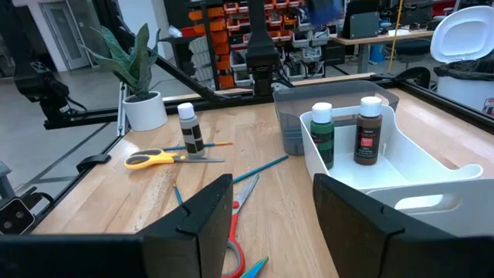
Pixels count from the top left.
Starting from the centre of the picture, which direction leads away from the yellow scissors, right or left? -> Right
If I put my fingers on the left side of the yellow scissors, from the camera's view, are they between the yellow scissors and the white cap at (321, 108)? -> No
